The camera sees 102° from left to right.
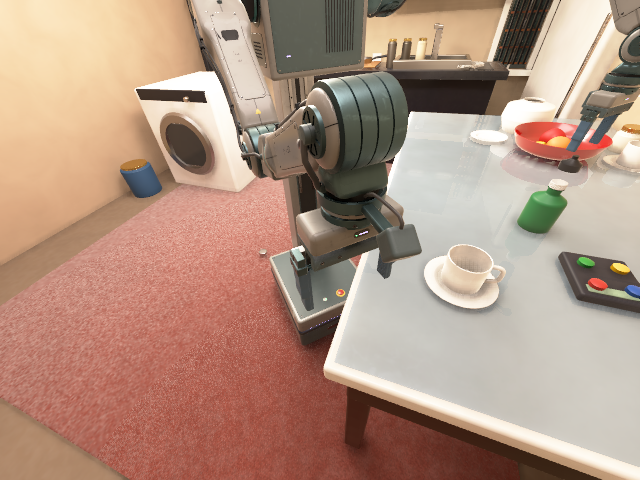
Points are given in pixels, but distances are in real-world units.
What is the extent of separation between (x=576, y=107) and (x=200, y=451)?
9.574 feet

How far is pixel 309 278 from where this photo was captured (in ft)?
0.976

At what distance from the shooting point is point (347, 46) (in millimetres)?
712

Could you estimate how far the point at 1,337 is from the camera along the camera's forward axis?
152.9cm

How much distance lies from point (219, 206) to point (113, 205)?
1142 mm

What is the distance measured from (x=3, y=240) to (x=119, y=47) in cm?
200.2

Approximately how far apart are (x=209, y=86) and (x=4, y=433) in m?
2.466

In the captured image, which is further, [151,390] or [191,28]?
[191,28]

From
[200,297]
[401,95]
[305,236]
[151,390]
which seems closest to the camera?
[401,95]

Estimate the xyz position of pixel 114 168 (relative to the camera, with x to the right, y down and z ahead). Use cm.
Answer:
(-212.3, -73.9, 265.9)

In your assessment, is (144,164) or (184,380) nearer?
(184,380)

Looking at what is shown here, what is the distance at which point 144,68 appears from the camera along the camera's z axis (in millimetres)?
2747

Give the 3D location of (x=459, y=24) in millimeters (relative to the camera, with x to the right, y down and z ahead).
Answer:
(1424, -2200, 2627)

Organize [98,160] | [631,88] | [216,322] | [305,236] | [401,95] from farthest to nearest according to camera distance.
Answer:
[98,160] → [216,322] → [631,88] → [305,236] → [401,95]

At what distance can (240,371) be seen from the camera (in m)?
1.315

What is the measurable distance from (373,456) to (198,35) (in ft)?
4.869

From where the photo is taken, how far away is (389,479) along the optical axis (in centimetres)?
98.6

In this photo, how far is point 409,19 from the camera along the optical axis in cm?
273.2

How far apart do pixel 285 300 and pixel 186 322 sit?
2.089 ft

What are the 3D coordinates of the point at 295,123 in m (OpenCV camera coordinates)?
(-0.026, -0.122, 0.269)

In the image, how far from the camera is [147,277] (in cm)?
183.8

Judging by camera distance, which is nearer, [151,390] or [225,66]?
[225,66]

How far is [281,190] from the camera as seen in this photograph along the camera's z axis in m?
2.673
